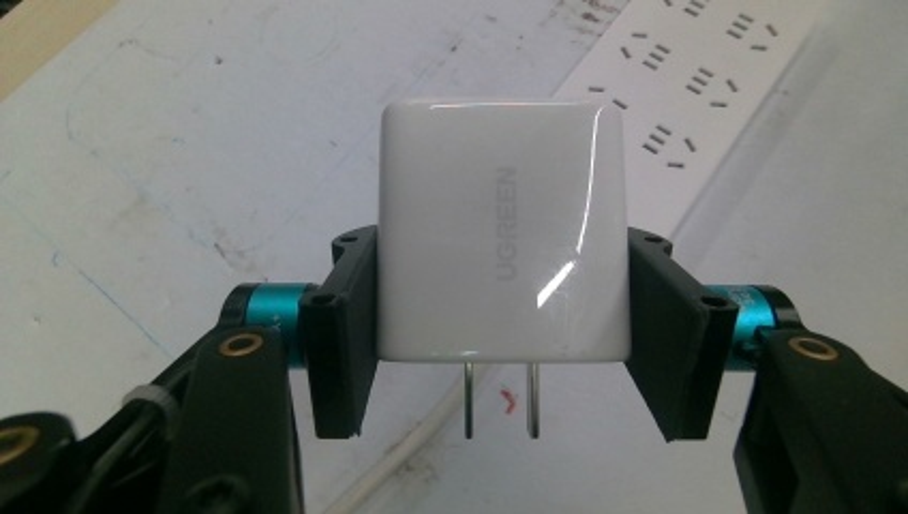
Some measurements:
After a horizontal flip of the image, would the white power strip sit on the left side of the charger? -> Yes.
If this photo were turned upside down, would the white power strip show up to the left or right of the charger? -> Left.
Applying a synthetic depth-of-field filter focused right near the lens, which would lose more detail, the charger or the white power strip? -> The white power strip.
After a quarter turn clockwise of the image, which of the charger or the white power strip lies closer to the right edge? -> The white power strip.
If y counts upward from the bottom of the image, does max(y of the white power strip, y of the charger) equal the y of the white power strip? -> Yes.
